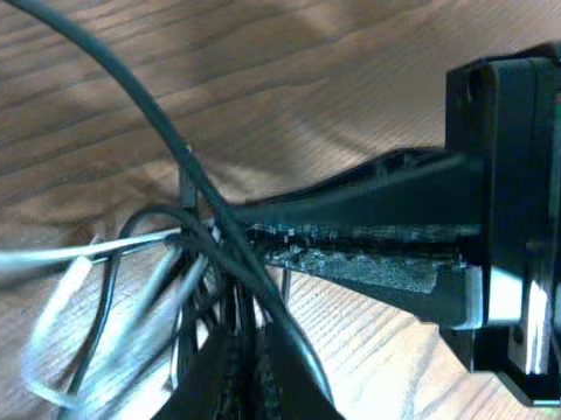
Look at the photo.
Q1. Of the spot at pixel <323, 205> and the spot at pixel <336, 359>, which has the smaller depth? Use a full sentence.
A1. Weighing the spot at pixel <323, 205> against the spot at pixel <336, 359> for camera distance, the nearer is the spot at pixel <323, 205>.

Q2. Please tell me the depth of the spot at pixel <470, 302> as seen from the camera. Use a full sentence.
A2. The camera is separated from the spot at pixel <470, 302> by 10.5cm.

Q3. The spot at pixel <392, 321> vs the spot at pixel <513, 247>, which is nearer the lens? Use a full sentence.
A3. Comparing the spot at pixel <392, 321> and the spot at pixel <513, 247>, the smaller distance from the camera belongs to the spot at pixel <513, 247>.

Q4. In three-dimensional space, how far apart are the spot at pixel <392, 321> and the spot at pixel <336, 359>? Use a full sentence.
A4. The vector from the spot at pixel <392, 321> to the spot at pixel <336, 359> has a length of 5.1cm.

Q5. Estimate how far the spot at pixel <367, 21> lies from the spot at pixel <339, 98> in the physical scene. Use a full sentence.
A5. The Euclidean distance from the spot at pixel <339, 98> to the spot at pixel <367, 21> measures 6.2cm.

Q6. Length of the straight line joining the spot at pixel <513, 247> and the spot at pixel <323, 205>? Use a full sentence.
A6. The distance from the spot at pixel <513, 247> to the spot at pixel <323, 205> is 5.0cm.

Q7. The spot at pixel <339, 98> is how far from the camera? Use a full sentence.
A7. The spot at pixel <339, 98> lies at roughly 25.1cm from the camera.

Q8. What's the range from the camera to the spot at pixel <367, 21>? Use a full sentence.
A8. The camera is separated from the spot at pixel <367, 21> by 26.5cm.

